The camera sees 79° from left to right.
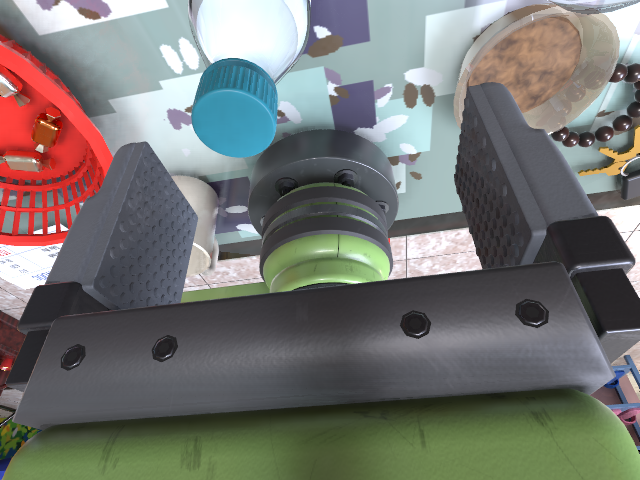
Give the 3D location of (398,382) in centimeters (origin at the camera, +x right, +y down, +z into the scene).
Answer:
(1.2, 2.1, 5.8)

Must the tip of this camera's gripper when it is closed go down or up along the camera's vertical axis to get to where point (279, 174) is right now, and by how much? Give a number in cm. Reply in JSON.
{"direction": "up", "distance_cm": 4.3}

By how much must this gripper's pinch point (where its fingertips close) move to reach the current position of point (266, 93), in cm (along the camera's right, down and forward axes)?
(-1.7, -2.9, 1.7)

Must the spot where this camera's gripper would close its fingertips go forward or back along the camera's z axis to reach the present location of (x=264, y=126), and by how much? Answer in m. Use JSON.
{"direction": "forward", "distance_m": 0.020}

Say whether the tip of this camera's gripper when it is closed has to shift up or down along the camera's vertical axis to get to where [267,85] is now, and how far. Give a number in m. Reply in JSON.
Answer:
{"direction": "up", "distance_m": 0.033}

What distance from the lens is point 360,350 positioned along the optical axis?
2.43 inches

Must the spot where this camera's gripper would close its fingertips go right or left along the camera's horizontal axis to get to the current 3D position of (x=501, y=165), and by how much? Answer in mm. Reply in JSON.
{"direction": "right", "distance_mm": 44}

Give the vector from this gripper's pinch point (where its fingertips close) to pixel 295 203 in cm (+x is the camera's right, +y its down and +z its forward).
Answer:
(-2.1, -1.1, 25.9)

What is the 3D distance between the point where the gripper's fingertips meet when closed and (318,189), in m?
0.262

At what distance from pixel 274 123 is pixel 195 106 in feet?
0.095

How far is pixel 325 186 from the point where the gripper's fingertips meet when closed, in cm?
26.4

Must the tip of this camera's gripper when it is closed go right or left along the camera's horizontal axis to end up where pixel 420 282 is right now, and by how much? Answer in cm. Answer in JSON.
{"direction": "right", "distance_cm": 2.0}

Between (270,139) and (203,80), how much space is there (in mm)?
32

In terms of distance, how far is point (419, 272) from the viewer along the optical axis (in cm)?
156.3

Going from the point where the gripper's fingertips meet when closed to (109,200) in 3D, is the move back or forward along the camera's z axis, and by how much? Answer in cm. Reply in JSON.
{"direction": "back", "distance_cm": 2.4}

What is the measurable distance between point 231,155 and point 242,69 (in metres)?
0.033

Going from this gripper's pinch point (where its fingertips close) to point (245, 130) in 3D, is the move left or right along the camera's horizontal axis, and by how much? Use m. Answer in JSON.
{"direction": "left", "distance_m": 0.026}

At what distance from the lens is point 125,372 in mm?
67

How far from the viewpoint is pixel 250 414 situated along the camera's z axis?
6.1 centimetres

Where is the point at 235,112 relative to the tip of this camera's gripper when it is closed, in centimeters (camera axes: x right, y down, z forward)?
(-2.8, -2.1, 1.5)
